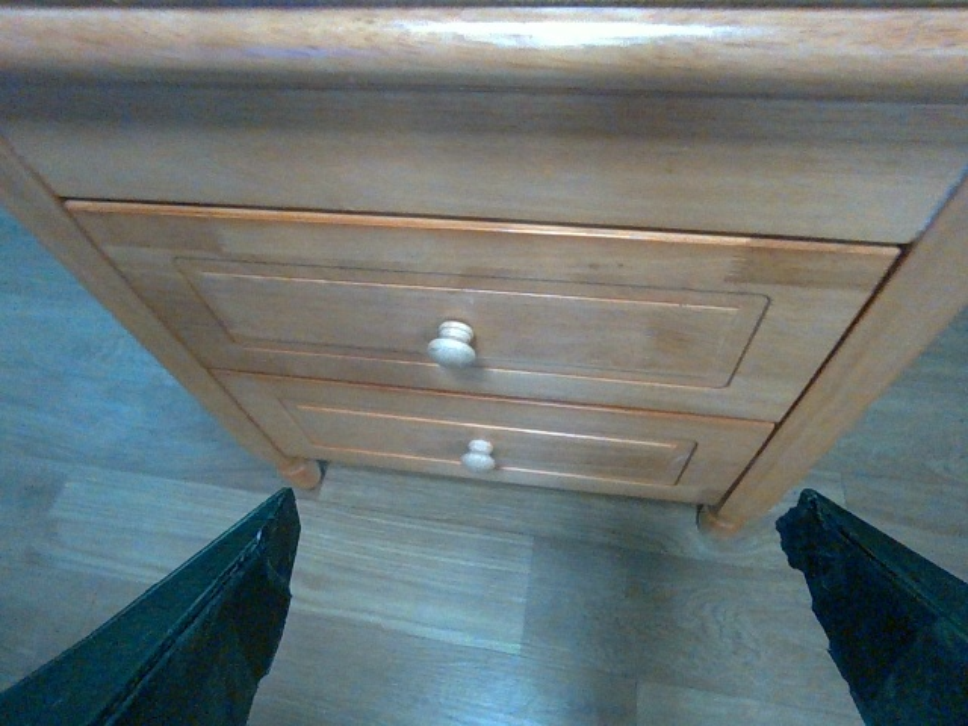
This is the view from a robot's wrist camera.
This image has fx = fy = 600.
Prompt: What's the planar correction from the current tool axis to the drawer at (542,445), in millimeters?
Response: 32 millimeters right / 191 millimeters down

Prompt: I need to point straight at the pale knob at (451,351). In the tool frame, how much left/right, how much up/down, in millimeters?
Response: 25 millimeters left / 75 millimeters down

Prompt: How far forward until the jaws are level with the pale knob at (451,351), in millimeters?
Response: 194 millimeters

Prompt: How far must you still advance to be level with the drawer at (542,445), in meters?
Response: 0.269 meters

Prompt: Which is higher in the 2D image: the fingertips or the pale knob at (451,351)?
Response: the pale knob at (451,351)

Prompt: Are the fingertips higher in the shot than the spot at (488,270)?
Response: no

